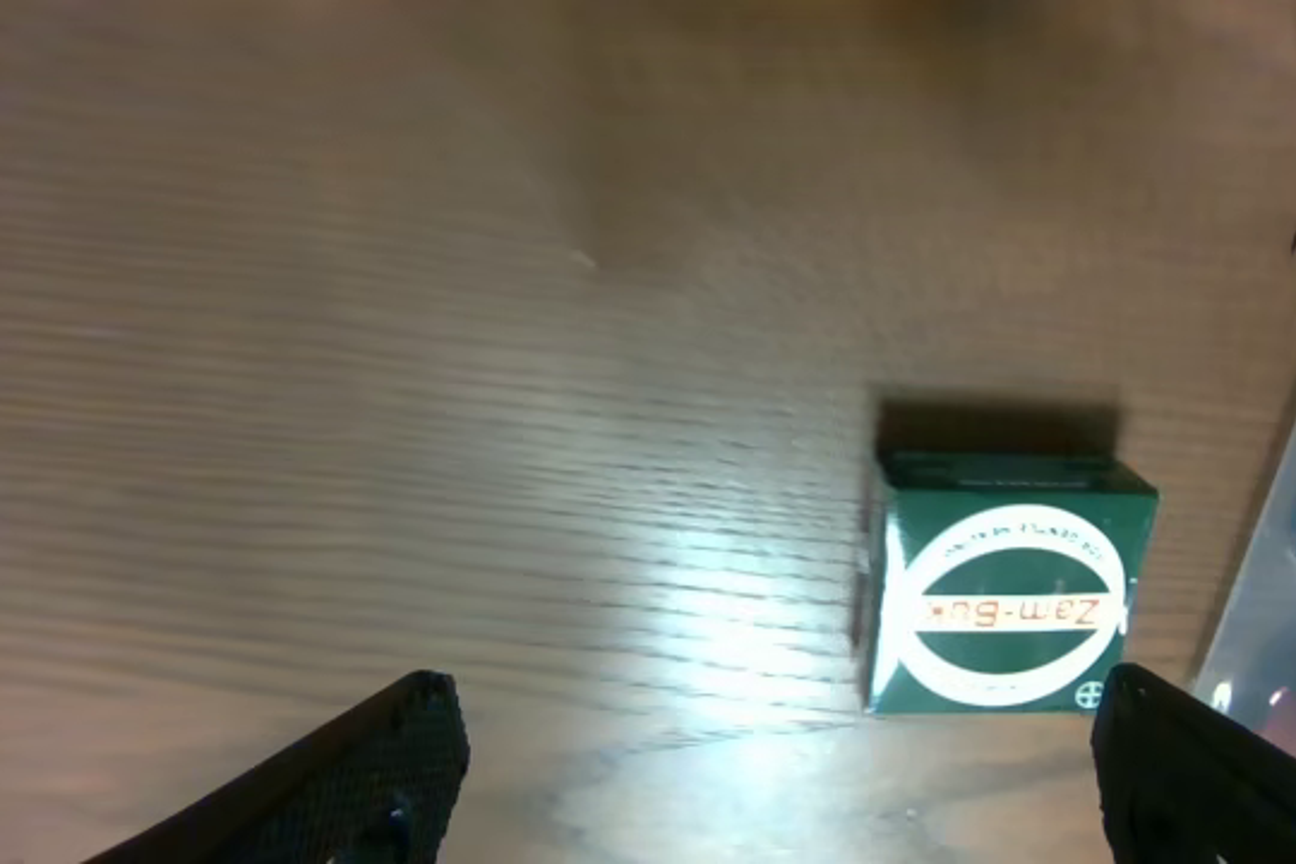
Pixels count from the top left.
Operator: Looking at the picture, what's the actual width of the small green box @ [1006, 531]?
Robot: 2.5 inches
